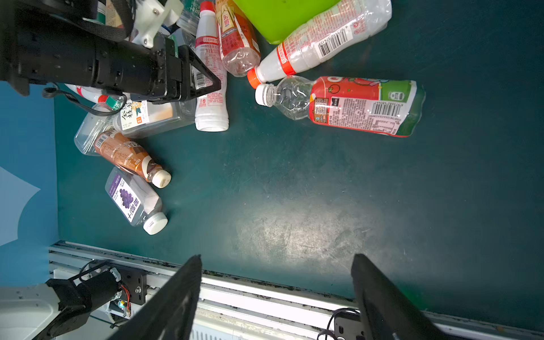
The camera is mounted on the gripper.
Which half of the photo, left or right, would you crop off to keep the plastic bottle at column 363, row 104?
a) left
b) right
a)

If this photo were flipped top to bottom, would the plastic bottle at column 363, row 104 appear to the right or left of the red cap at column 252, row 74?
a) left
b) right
b)

